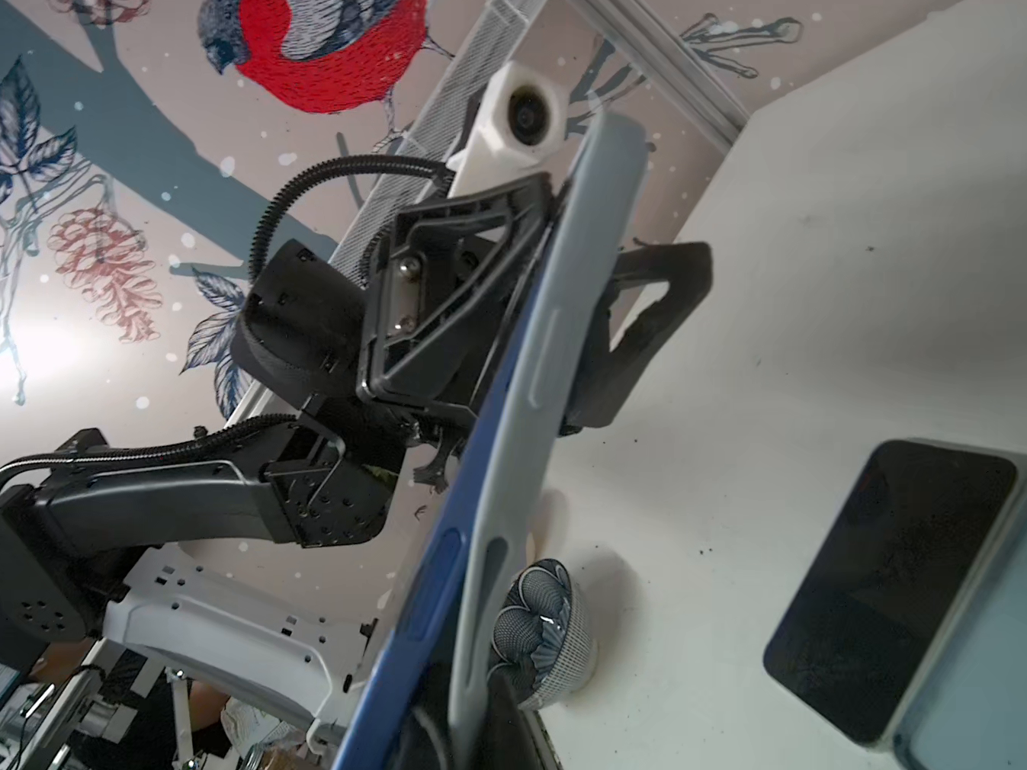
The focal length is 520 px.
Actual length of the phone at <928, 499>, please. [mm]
145 millimeters
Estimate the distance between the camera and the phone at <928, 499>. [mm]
265 millimeters
